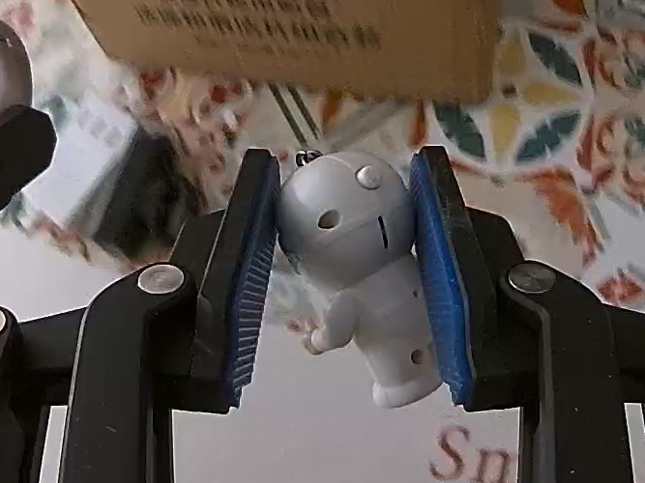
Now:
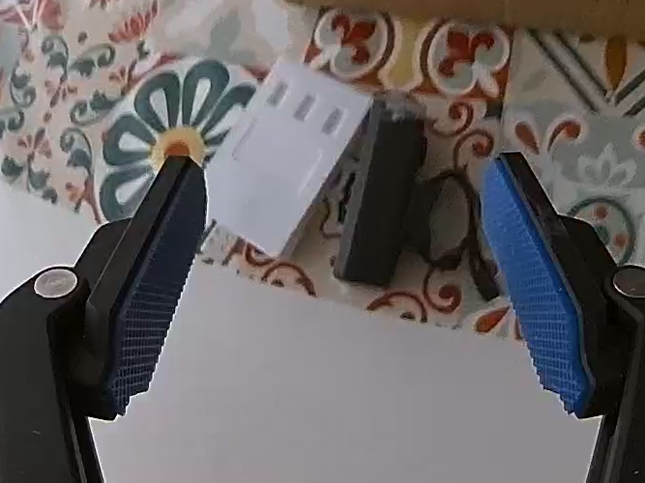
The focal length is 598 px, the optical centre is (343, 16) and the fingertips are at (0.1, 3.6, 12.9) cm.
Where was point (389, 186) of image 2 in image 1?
[131, 182]
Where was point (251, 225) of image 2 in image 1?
[52, 207]
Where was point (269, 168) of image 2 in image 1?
[69, 169]
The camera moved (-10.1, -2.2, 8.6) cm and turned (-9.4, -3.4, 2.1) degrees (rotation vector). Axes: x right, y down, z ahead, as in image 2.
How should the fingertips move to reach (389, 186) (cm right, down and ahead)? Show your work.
Match in image 1: (131, 182)
Lens distortion: too large to triangulate
Depth: about 20.4 cm
Right of the camera: about 1.6 cm
Down from the camera: about 6.0 cm
From the fingertips = (right, down, depth) - fingertips = (1.6, 6.0, 20.4) - (0.1, 3.6, 12.9) = (1.5, 2.4, 7.5) cm
Would the fingertips close on that exact spot? no
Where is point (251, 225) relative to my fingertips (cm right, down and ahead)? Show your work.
Match in image 1: (52, 207)
Lens distortion: too large to triangulate
Depth: about 21.8 cm
Right of the camera: about -3.5 cm
Down from the camera: about 8.1 cm
From the fingertips = (right, down, depth) - fingertips = (-3.5, 8.1, 21.8) - (0.1, 3.6, 12.9) = (-3.6, 4.5, 8.9) cm
Would the fingertips close on that exact spot? no
